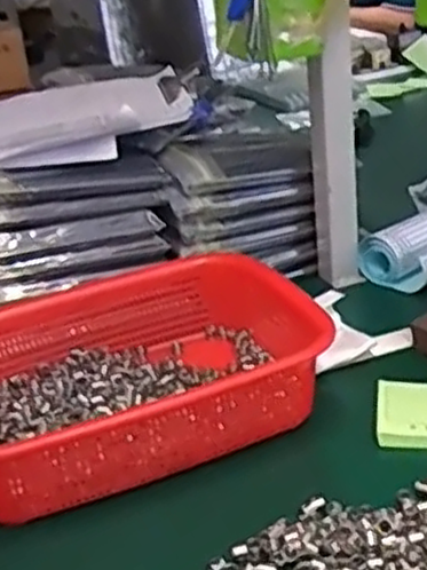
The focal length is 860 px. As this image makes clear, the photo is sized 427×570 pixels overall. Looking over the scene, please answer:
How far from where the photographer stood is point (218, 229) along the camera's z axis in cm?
82.2

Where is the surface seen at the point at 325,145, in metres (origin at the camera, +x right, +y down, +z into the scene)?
(0.104, -0.130, 0.798)

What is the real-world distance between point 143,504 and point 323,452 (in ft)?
0.44

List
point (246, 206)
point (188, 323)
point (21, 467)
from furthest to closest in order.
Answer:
point (246, 206) → point (188, 323) → point (21, 467)

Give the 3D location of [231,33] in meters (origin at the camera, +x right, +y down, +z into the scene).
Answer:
(0.014, -0.202, 0.687)

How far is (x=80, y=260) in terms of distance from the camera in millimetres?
801

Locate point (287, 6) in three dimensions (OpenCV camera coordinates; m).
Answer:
(0.061, -0.229, 0.702)

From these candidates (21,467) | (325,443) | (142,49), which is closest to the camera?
(21,467)

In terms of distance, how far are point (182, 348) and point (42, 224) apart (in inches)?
6.79

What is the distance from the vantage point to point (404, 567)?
47.7cm

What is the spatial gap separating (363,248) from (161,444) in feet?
1.22

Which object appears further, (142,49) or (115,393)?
(142,49)

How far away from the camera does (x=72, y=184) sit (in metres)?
0.79

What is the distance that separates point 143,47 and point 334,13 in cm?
161.2

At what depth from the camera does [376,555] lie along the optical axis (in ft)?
1.60

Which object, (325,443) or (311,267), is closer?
(325,443)

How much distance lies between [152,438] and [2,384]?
0.18 metres

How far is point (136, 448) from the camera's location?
1.835ft

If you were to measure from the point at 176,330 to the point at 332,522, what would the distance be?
28.0 cm

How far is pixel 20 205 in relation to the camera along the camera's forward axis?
0.77 meters

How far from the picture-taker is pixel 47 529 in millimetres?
569

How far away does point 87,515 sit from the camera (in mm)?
572

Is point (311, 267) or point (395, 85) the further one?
point (395, 85)
